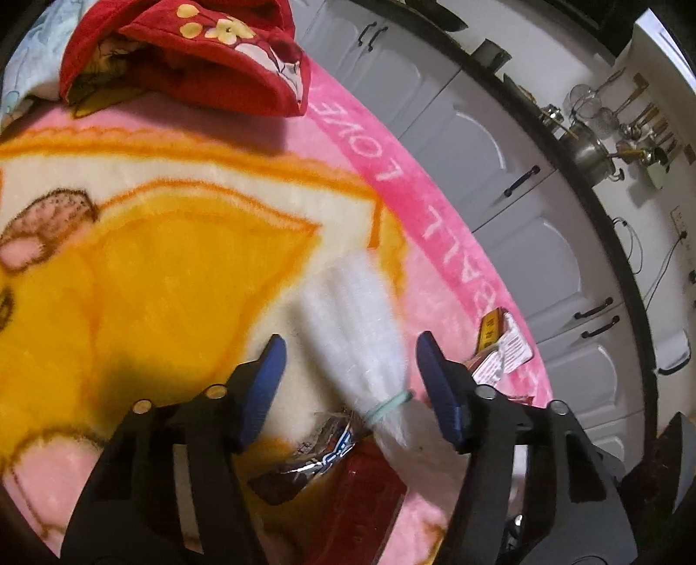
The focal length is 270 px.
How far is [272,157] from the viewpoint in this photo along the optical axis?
0.175 metres

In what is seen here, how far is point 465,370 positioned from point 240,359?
94 mm

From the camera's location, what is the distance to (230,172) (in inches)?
5.92

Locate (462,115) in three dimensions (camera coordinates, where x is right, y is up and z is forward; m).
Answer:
(0.326, 0.460, 0.615)

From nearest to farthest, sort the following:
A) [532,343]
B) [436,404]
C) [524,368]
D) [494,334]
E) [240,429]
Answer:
1. [240,429]
2. [436,404]
3. [494,334]
4. [524,368]
5. [532,343]

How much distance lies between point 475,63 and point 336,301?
0.800m

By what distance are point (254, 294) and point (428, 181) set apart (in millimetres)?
242

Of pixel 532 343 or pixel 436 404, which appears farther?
pixel 532 343

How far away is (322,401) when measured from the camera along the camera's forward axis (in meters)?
0.119

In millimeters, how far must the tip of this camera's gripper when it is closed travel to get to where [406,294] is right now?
68

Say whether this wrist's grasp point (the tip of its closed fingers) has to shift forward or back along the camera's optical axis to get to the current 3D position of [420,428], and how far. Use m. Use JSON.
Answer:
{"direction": "back", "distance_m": 0.040}

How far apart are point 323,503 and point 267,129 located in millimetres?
249

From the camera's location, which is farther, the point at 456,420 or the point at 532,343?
the point at 532,343

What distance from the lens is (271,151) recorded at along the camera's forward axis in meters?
0.177

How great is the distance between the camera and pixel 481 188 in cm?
65.5

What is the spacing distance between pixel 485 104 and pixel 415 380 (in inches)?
29.40

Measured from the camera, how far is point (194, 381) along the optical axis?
0.308 ft

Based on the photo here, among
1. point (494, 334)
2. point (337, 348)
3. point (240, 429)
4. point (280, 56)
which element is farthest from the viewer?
point (494, 334)

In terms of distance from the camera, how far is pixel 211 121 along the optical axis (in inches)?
6.31

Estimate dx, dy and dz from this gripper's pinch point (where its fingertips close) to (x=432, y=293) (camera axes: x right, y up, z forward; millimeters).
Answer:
(64, 22, 66)

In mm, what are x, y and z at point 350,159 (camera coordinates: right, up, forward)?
(2, 104, 222)

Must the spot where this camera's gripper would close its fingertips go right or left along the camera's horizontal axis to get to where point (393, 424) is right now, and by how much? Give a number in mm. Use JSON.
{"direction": "right", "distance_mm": 18}

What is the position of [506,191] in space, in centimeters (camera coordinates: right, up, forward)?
(42.2, 22.5, 59.9)

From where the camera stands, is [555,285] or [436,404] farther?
[555,285]

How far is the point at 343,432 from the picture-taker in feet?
0.339

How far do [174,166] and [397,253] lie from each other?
6.55 inches

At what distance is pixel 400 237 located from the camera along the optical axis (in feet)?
0.677
